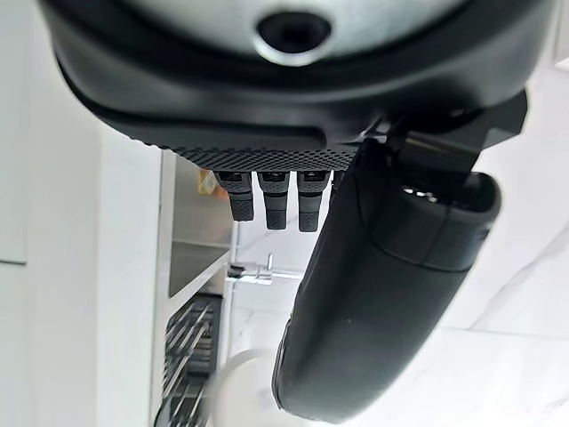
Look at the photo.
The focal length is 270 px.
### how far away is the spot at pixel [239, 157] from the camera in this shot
0.090 meters

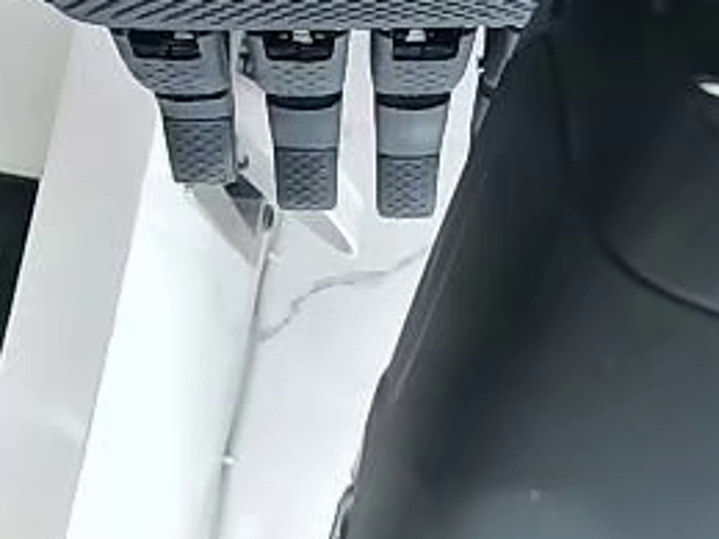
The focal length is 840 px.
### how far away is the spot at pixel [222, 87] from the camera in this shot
0.152 meters

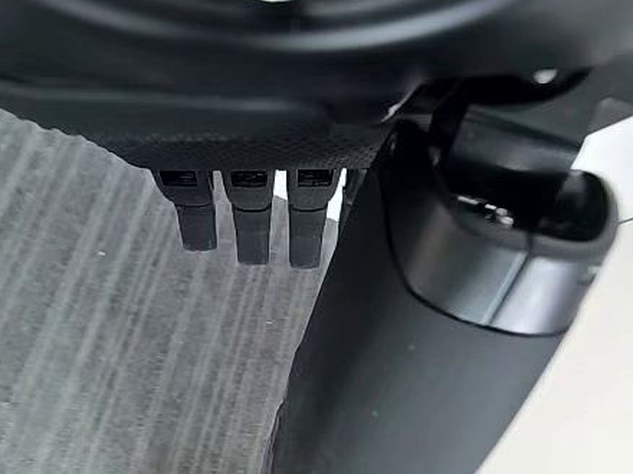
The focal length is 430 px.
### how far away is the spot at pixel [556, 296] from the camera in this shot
0.054 meters

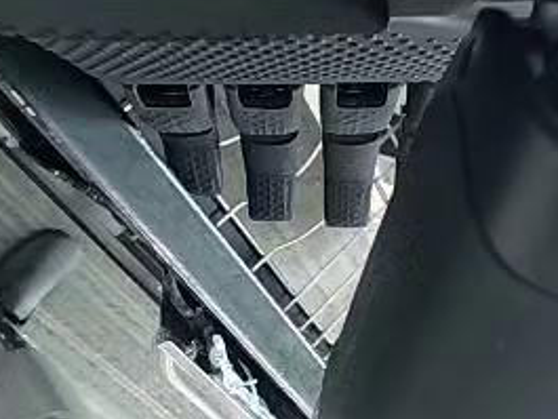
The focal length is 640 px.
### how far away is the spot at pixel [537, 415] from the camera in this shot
0.061 meters

